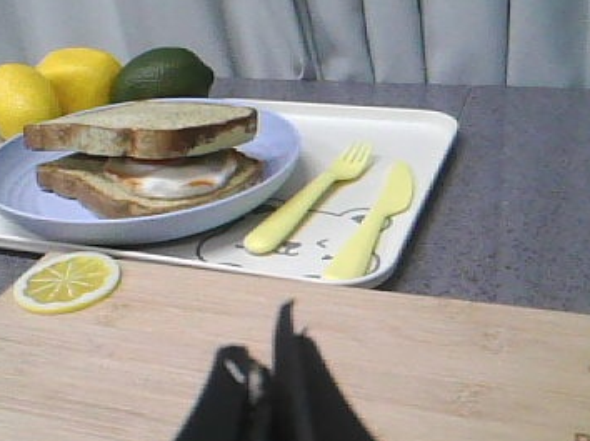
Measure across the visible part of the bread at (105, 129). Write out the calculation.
Physical size ≈ 16.3 cm
Edge pixels: (24, 129), (255, 129)
Size in pixels = 255 - 24 = 231 px
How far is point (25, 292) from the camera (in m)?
0.45
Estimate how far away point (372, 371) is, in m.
0.37
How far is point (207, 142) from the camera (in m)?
0.52
